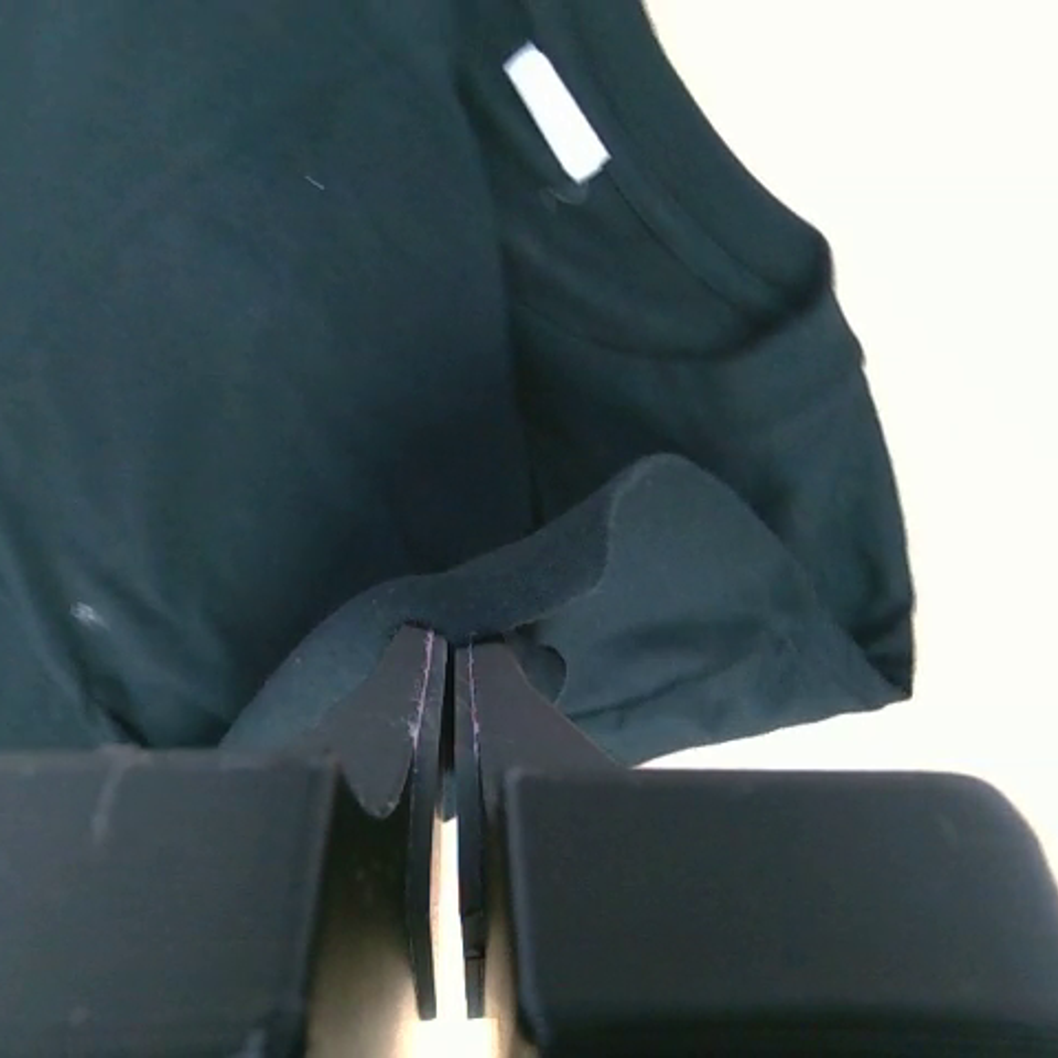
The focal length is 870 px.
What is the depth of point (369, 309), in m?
0.260
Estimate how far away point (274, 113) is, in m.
0.242
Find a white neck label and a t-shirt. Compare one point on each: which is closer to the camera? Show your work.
White neck label: at (554, 111), depth ≈ 22.7 cm
T-shirt: at (201, 331), depth ≈ 27.2 cm
Depths: 22.7 < 27.2
Closer: white neck label
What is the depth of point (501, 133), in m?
0.233
